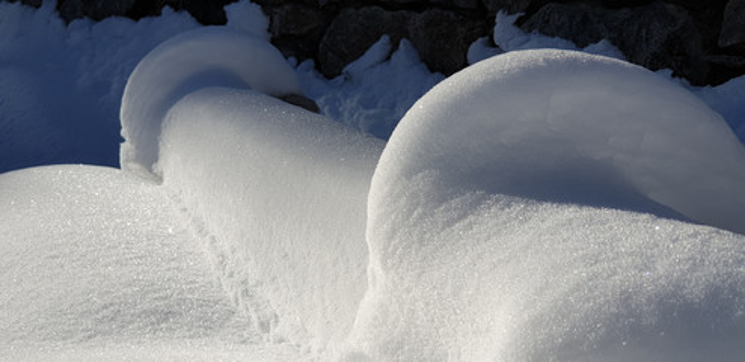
**Question:** Looking at this photo, what's the depth of the rounded snow bank at <192, 76>?
**Answer:** Approximately 4.75 m.

